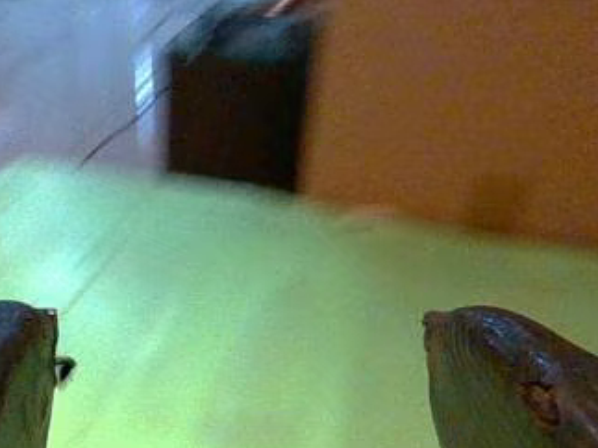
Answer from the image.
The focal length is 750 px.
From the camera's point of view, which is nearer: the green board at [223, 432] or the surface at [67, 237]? green board at [223, 432]
